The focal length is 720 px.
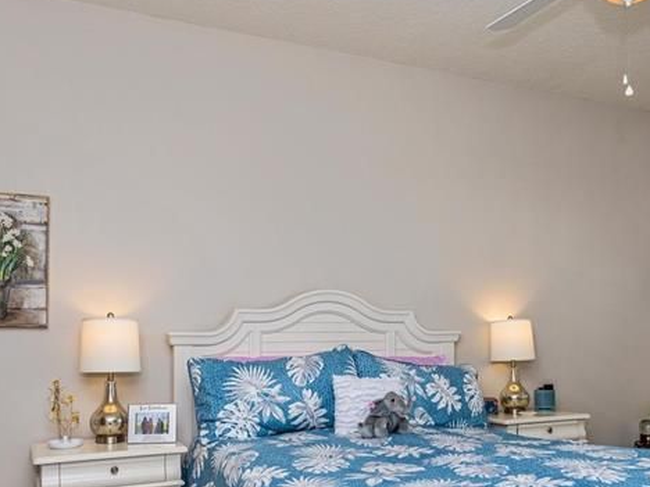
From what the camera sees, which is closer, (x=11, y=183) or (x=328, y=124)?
(x=11, y=183)

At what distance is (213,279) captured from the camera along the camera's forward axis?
12.1 ft

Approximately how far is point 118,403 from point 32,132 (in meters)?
1.30

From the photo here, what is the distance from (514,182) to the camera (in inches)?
181

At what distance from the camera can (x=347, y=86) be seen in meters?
4.14

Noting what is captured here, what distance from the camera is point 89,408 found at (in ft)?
11.0

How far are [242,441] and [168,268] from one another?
99 cm

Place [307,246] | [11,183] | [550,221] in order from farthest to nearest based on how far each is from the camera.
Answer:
[550,221]
[307,246]
[11,183]

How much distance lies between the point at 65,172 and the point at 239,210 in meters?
0.85

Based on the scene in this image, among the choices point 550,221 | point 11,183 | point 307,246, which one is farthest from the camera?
point 550,221

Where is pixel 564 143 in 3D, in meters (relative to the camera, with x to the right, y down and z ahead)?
(1.59, -0.65, 4.78)

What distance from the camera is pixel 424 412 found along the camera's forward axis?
11.3ft

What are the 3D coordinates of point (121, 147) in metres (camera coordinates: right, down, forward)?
(-0.98, -0.45, 3.58)

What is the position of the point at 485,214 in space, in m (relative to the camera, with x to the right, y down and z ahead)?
(1.00, -0.17, 4.47)

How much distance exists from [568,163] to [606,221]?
0.49 metres

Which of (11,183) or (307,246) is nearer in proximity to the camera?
(11,183)

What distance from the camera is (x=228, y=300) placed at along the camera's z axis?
3708mm

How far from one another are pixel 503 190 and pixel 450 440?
6.70 ft

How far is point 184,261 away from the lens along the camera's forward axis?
11.9 feet

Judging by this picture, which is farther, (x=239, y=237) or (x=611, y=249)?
(x=611, y=249)

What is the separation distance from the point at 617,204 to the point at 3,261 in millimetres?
3831

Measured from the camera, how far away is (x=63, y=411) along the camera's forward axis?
10.8 ft

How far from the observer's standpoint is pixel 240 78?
3876 millimetres
